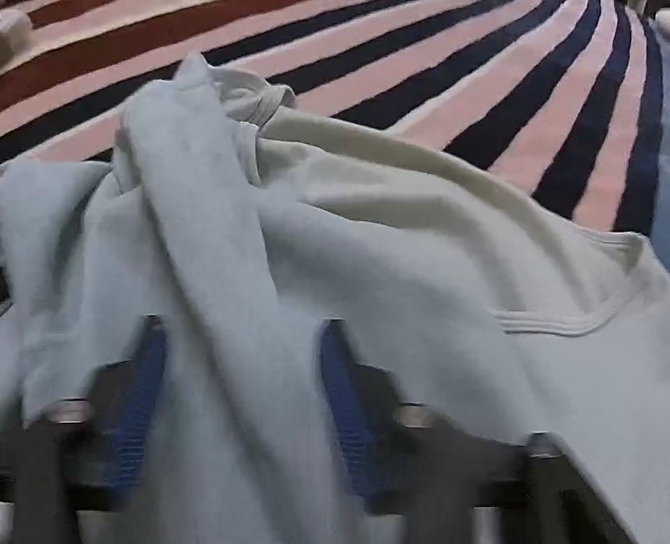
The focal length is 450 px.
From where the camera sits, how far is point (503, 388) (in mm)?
146

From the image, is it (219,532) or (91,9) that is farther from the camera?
(91,9)

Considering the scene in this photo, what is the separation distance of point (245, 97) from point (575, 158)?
0.253 m

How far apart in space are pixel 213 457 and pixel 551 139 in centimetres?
32.9

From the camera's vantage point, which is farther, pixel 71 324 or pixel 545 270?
pixel 545 270

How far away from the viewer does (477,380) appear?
5.88 inches

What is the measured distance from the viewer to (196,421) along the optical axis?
123 mm

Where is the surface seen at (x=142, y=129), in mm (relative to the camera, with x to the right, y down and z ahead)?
(-78, -58, 163)

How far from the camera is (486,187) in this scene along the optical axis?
23.8cm

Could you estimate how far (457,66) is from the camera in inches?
14.89

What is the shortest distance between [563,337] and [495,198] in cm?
8.6

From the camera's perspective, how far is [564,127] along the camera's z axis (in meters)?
0.334

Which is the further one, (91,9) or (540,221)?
(91,9)

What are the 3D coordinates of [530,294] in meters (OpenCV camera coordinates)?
(0.094, 0.013, 0.199)

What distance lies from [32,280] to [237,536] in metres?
0.119

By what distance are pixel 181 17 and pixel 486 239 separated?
36.5 centimetres

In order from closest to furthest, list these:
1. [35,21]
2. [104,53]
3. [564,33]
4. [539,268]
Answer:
[539,268]
[104,53]
[35,21]
[564,33]

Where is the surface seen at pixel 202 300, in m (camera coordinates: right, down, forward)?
(-0.041, 0.009, 0.136)

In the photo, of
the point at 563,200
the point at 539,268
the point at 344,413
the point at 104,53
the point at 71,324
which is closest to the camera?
the point at 344,413

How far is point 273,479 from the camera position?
4.76 inches

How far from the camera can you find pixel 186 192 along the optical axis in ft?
0.499

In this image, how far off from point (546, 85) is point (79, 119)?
419 millimetres

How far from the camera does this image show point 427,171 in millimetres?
242
